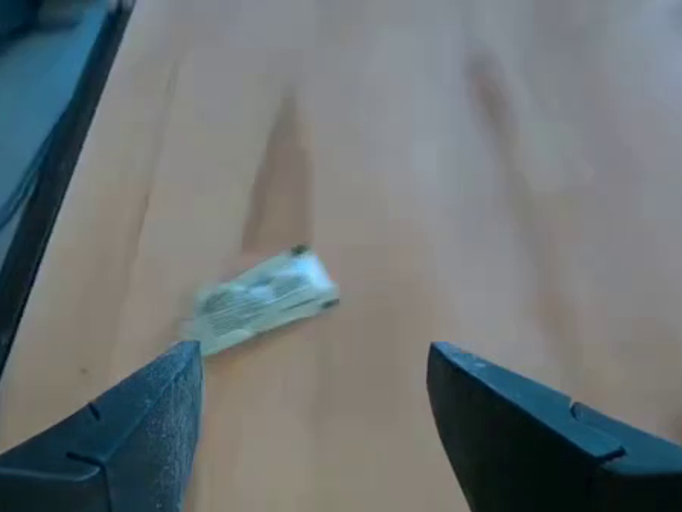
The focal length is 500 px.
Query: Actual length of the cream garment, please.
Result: I'd need a view that shows the cream garment, and this one doesn't.
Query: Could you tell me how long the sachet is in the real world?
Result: Approximately 65 mm
